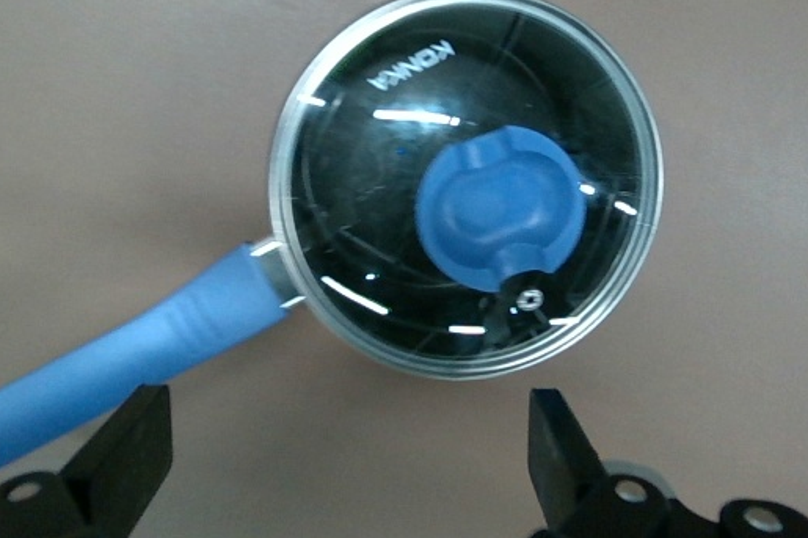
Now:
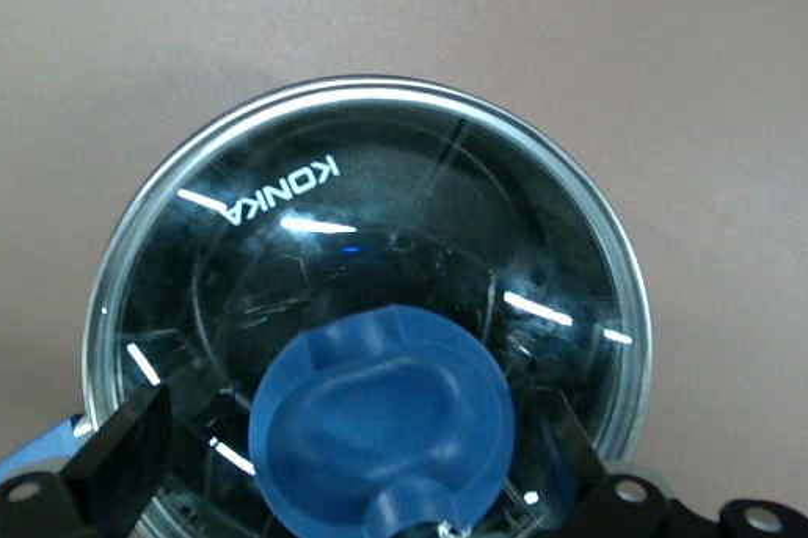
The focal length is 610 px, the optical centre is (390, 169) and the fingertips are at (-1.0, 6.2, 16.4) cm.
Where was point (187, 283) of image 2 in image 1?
[347, 132]
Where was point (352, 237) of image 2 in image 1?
[463, 99]
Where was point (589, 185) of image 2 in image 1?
[622, 69]
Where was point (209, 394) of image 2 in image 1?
[366, 204]
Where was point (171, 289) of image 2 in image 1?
[335, 137]
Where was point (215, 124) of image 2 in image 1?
[361, 17]
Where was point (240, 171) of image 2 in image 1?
[379, 53]
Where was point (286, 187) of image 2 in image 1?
[415, 62]
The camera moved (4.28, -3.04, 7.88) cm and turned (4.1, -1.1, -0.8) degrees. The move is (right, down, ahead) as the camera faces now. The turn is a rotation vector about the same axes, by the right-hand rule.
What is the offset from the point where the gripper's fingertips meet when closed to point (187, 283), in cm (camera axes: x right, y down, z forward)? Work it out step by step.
Match in image 1: (347, 132)
Lens distortion: small
Without the rotation = (347, 132) rotated by (-4.1, 1.1, 0.8) degrees = (359, 175)
Parallax in x = 359 - 187 = 172 px
Pixels from centre = 359 - 390 = -31 px
Depth = (focal length × move right - pixels from centre × move ahead) / parallax = (610 × 4.28 - (-31) × 7.88) / 172 = (2610.8 - (-244.28)) / 172 = 2855.08 / 172 = 16.6 cm
Right of the camera = (x - centre x) × depth / focal length = (187 - 390) × 16.6 / 610 = -5.5 cm
Down from the camera = (y - centre y) × depth / focal length = (283 - 169) × 16.6 / 610 = 3.1 cm
Offset = (right, down, depth) - fingertips = (-5.5, 3.1, 16.6) - (-1.0, 6.2, 16.4) = (-4.5, -3.1, 0.2) cm
Between the fingers? no
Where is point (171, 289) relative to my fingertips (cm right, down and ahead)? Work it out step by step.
Match in image 1: (335, 137)
Lens distortion: small
Without the rotation = (335, 137) rotated by (-4.1, 1.1, 0.8) degrees = (347, 180)
Parallax in x = 347 - 171 = 176 px
Pixels from centre = 347 - 390 = -43 px
Depth = (focal length × move right - pixels from centre × move ahead) / parallax = (610 × 4.28 - (-43) × 7.88) / 176 = (2610.8 - (-338.84)) / 176 = 2949.64 / 176 = 16.8 cm
Right of the camera = (x - centre x) × depth / focal length = (171 - 390) × 16.8 / 610 = -6.0 cm
Down from the camera = (y - centre y) × depth / focal length = (289 - 169) × 16.8 / 610 = 3.3 cm
Offset = (right, down, depth) - fingertips = (-6.0, 3.3, 16.8) - (-1.0, 6.2, 16.4) = (-5.0, -2.9, 0.4) cm
Between the fingers? no
